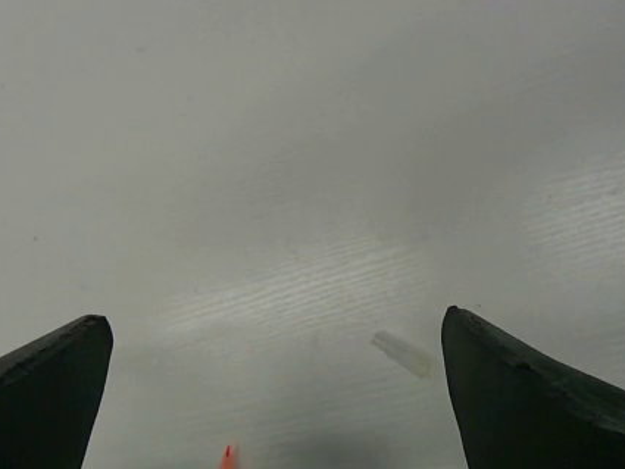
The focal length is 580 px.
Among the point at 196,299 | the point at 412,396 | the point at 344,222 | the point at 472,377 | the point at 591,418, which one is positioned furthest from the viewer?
the point at 196,299

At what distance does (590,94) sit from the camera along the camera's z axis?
0.286 metres

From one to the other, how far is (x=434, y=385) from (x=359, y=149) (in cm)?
13.3

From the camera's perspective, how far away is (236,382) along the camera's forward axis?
13.33 inches

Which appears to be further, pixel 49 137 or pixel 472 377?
pixel 49 137

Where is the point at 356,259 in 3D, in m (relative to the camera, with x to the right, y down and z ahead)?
(0.024, 0.014, 0.320)

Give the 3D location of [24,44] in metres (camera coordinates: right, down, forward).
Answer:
(-0.215, -0.141, 0.427)

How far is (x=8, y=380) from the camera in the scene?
0.096 meters

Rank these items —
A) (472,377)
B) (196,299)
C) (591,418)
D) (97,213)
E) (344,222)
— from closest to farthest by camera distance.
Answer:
(591,418) → (472,377) → (344,222) → (196,299) → (97,213)

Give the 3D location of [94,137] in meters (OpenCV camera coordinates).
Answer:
(-0.149, -0.066, 0.394)

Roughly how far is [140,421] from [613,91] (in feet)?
1.062

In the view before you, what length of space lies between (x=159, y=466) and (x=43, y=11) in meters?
0.333

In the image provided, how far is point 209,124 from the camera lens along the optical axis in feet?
1.187

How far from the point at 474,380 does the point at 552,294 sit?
0.587 feet

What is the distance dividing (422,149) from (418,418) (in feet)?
0.464

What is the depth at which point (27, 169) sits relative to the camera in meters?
0.414

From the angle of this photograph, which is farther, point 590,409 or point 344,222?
point 344,222

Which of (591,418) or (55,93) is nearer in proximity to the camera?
(591,418)

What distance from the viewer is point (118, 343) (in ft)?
1.217

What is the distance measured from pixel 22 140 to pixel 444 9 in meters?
0.305

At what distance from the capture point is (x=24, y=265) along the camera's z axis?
40.7 centimetres

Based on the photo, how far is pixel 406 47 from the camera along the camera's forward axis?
1.053ft

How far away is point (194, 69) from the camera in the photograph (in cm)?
37.0
